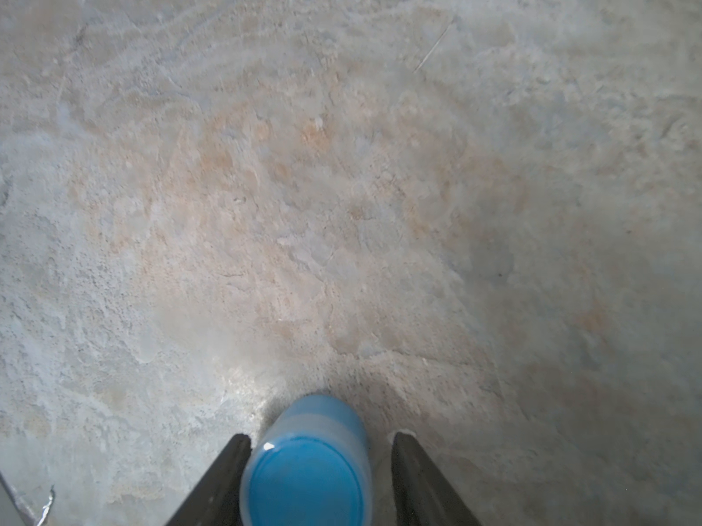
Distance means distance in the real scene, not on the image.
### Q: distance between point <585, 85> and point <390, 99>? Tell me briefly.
That's roughly 6.9 centimetres.

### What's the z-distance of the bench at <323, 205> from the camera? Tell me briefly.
Roughly 11.6 centimetres from the viewpoint.

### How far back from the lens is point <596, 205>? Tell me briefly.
Depth: 11.2 centimetres.

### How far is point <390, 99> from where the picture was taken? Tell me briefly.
Somewhere near 12.1 centimetres.

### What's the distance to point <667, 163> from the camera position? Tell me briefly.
Estimated at 11.3 centimetres.

